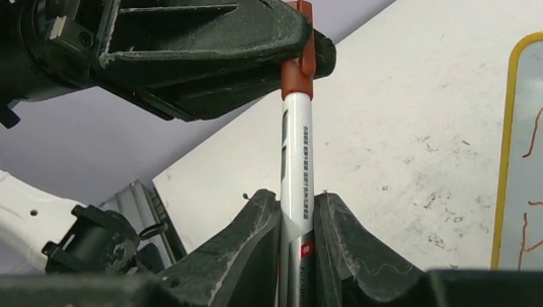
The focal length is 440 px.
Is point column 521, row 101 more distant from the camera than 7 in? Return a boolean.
true

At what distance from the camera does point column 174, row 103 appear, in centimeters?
I'd estimate 20.0 cm.

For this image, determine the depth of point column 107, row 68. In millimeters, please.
Looks like 173 mm.

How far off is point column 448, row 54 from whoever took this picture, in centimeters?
The depth is 64.9 cm.

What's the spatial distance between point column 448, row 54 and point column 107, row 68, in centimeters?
Close to 59.2 cm.

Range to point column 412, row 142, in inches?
Approximately 21.6 in.

